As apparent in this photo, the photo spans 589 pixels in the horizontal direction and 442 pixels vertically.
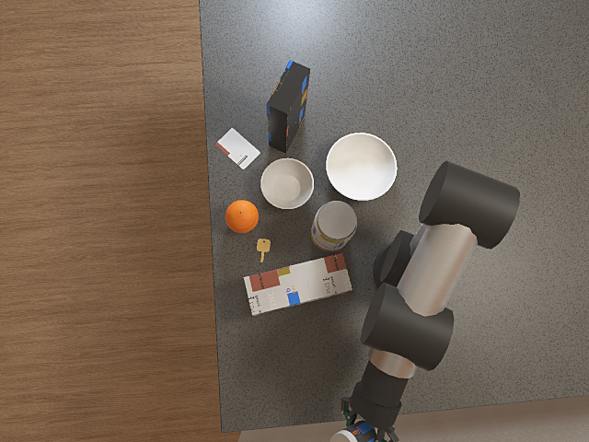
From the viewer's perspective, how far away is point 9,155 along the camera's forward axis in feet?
5.487

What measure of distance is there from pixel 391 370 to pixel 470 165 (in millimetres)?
522

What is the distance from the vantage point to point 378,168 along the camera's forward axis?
1011 mm

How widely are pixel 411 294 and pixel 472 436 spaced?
0.611 meters

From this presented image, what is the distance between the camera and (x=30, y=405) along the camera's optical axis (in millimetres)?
1495

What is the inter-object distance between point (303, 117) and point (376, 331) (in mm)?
520

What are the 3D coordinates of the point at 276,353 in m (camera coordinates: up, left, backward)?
(-0.263, 0.036, -0.927)

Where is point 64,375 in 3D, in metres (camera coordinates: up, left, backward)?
(-0.502, 0.748, -1.518)

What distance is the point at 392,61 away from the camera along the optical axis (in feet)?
3.528

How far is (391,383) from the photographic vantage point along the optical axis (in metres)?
0.736

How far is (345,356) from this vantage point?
929mm

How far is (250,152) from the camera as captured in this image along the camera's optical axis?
3.331 feet

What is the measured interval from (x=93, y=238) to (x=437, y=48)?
124.8cm

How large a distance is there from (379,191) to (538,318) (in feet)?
1.368

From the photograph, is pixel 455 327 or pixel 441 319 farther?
pixel 455 327

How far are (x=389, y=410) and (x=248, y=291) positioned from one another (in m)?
0.322

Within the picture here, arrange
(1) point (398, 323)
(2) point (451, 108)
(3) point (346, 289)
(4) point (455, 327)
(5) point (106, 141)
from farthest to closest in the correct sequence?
(5) point (106, 141) → (2) point (451, 108) → (4) point (455, 327) → (3) point (346, 289) → (1) point (398, 323)

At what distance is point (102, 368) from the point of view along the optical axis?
1526 millimetres

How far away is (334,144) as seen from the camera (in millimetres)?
984

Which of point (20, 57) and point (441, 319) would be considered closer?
point (441, 319)

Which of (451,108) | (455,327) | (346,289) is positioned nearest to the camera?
(346,289)

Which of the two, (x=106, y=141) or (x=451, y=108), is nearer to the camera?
(x=451, y=108)

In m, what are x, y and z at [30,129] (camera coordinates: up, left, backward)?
(0.333, 0.959, -1.696)
